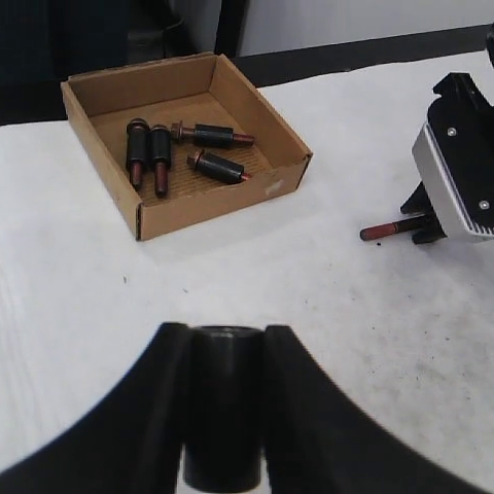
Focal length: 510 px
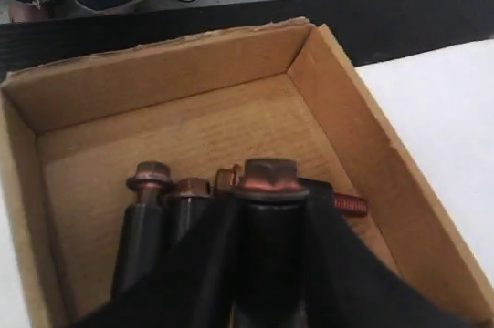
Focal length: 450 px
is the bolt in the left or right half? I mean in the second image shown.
left
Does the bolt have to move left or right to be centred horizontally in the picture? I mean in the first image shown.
left
